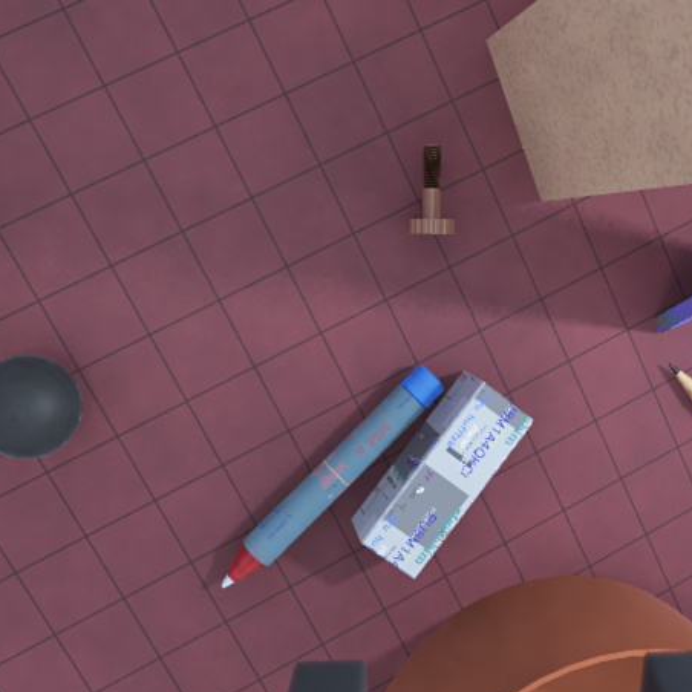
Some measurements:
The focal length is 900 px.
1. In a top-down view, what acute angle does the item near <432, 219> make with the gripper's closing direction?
Approximately 88 deg
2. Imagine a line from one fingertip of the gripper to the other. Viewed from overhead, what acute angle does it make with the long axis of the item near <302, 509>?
Approximately 42 deg
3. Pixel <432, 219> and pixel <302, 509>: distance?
Approximately 13.2 centimeters
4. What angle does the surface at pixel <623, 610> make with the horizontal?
Approximately 89 deg
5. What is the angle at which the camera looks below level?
Approximately 80 deg
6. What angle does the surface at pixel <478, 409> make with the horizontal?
Approximately 0 deg
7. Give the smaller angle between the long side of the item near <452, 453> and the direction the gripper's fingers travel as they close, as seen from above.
Approximately 51 deg
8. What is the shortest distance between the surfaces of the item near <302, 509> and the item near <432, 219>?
Approximately 5.6 centimeters
